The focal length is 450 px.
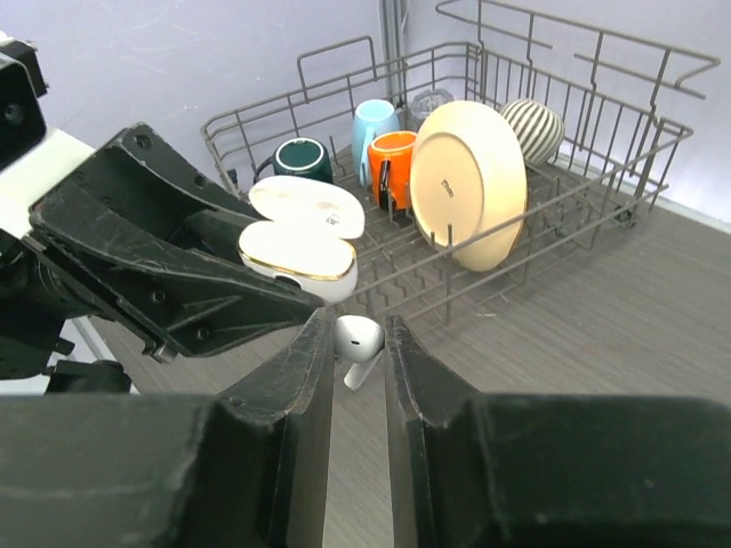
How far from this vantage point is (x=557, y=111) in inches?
27.87

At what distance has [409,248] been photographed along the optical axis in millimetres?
639

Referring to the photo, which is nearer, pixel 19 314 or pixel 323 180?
pixel 19 314

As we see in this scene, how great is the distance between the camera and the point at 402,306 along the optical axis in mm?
593

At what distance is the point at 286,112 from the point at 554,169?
1.511 ft

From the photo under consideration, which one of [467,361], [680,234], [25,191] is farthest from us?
[680,234]

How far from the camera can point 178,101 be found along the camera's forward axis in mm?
655

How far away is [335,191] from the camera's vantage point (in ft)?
0.633

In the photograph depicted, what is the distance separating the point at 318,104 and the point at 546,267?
1.595 feet

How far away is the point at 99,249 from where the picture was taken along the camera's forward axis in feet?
0.604

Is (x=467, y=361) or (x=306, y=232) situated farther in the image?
(x=467, y=361)

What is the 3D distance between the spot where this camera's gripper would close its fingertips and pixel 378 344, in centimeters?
0.9

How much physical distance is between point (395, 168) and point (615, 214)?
0.277 metres

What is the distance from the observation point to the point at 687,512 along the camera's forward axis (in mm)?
29

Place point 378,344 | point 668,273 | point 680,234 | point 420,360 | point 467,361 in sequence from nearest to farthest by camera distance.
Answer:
1. point 420,360
2. point 378,344
3. point 467,361
4. point 668,273
5. point 680,234

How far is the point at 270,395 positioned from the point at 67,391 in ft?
1.356

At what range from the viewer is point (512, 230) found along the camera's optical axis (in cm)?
46.4

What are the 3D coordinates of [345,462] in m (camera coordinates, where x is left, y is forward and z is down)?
(0.023, 0.472, 0.201)

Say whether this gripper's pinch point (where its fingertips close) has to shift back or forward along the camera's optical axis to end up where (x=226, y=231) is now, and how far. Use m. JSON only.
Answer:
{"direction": "forward", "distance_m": 0.074}

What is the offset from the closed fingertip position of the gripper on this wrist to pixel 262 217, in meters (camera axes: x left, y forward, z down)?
(0.048, 0.068, -0.045)

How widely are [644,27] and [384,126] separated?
36.4 centimetres

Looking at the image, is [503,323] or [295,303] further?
[503,323]

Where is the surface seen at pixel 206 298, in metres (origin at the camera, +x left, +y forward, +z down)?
(0.077, 0.213, 0.012)

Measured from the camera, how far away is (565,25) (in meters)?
0.650

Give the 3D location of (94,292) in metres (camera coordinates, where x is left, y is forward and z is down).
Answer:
(0.128, 0.208, 0.009)

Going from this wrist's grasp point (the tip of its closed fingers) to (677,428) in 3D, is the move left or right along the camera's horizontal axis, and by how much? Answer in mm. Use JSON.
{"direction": "right", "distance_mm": 25}

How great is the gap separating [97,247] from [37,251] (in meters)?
0.036
